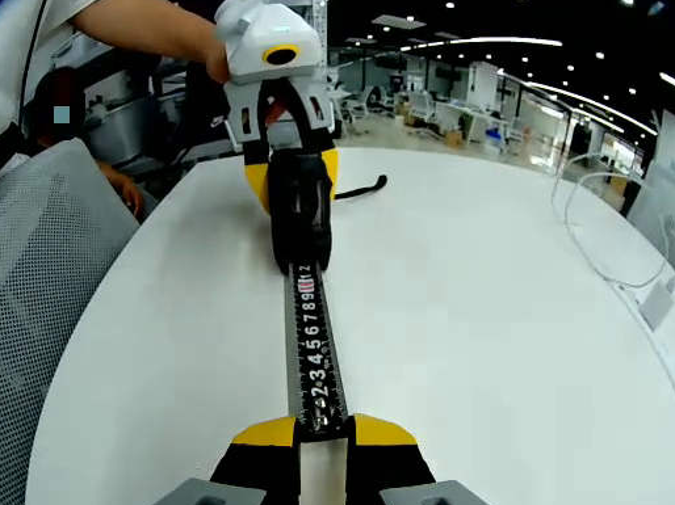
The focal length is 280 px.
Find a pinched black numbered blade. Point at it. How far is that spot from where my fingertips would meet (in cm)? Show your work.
Where the fingertips would meet: at (334, 405), depth ≈ 12.5 cm
Pinched black numbered blade: at (317, 403), depth ≈ 12.1 cm
Ahead = object depth − fingertip depth = 12.1 − 12.5 = -0.4 cm
Right of the fingertips ≈ -0.8 cm
Down from the fingertips ≈ -0.3 cm
Total distance = √(ahead² + right² + down²) = √((-0.4)² + (-0.8)² + (-0.3)²) = 0.9 cm
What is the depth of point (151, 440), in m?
0.11
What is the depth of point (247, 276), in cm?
21.4
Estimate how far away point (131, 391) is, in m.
0.13
